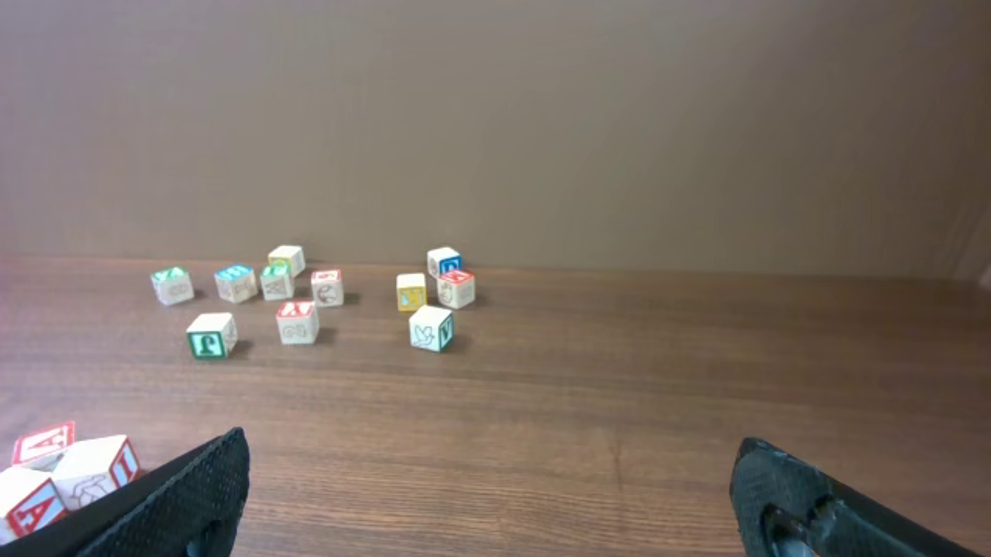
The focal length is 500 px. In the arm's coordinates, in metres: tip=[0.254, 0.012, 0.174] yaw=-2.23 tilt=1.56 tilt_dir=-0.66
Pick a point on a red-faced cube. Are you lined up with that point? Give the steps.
Red-faced cube: at (33, 508)
Spot straight below the gripper: below the image
Error right in the image ~ -0.258 m
Error up in the image ~ 0.126 m
Image right, in the arm's axes = (cos(yaw), sin(yaw)) = (cos(-2.23), sin(-2.23)) = (-0.612, -0.790)
Image up, in the arm's axes = (-sin(yaw), cos(yaw)) = (0.790, -0.612)
Move = error right * image right + error up * image up = -0.258 * (-0.612, -0.790) + 0.126 * (0.790, -0.612) = (0.257, 0.127) m
New position = tip + move = (0.254, 0.012) + (0.257, 0.127) = (0.511, 0.139) m
Distance to move = sqrt(0.257**2 + 0.127**2) = 0.287 m
Lined up (within 0.02 m)? 0.287 >= 0.02, so no
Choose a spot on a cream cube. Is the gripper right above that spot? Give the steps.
Cream cube: at (298, 317)
Spot straight below the gripper: below the image
Error right in the image ~ -0.180 m
Error up in the image ~ 0.334 m
Image right, in the arm's axes = (cos(yaw), sin(yaw)) = (cos(-2.23), sin(-2.23)) = (-0.612, -0.790)
Image up, in the arm's axes = (-sin(yaw), cos(yaw)) = (0.790, -0.612)
Move = error right * image right + error up * image up = -0.180 * (-0.612, -0.790) + 0.334 * (0.790, -0.612) = (0.374, -0.062) m
New position = tip + move = (0.254, 0.012) + (0.374, -0.062) = (0.628, -0.050) m
Distance to move = sqrt(0.374**2 + (-0.062)**2) = 0.379 m
Lined up (within 0.02 m)? 0.379 >= 0.02, so no
